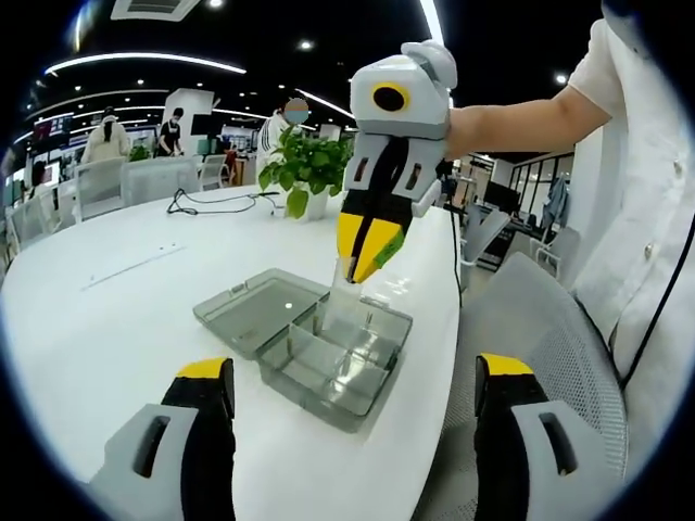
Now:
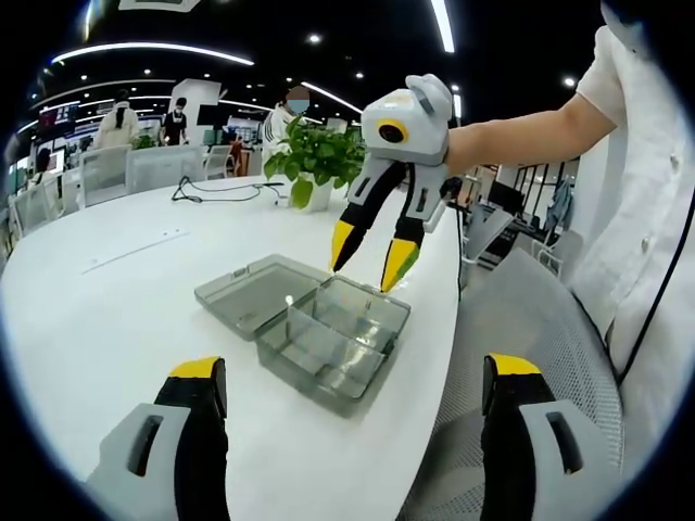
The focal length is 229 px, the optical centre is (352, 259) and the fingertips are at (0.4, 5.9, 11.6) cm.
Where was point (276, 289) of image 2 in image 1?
[275, 305]
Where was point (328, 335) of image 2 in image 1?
[330, 351]
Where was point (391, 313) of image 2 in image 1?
[392, 325]
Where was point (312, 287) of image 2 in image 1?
[311, 301]
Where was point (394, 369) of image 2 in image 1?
[397, 383]
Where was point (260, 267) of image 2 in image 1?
[258, 282]
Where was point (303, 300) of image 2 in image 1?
[303, 315]
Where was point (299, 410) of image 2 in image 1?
[303, 427]
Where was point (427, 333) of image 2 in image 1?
[429, 344]
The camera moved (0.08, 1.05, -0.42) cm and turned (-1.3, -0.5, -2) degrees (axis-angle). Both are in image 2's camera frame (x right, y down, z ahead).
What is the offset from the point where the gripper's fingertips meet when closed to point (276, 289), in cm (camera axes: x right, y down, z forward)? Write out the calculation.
In image 1: (275, 305)
Lens distortion: small
Without the rotation = (275, 305) rotated by (1.3, 0.5, 2) degrees = (276, 297)
Parallax in y = 297 − 289 = 8 px, too small to triangulate
Estimated depth ≈ 29.4 cm
Right of the camera ≈ -10.2 cm
Down from the camera ≈ 4.0 cm
From the fingertips = (right, down, depth) − fingertips = (-10.2, 4.0, 29.4) − (0.4, 5.9, 11.6) = (-10.6, -1.9, 17.8) cm
Between the fingers? no
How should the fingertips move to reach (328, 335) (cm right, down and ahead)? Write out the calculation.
In image 1: (330, 351)
Lens distortion: too large to triangulate
Estimated depth ≈ 21.9 cm
Right of the camera ≈ -2.4 cm
Down from the camera ≈ 7.7 cm
From the fingertips = (right, down, depth) − fingertips = (-2.4, 7.7, 21.9) − (0.4, 5.9, 11.6) = (-2.8, 1.8, 10.3) cm
Between the fingers? no
